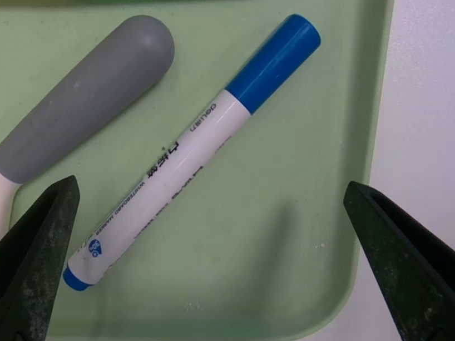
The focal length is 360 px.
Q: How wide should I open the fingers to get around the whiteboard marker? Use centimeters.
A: 1.5 cm
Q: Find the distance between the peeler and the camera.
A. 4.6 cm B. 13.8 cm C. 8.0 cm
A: B
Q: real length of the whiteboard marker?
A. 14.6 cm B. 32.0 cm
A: A
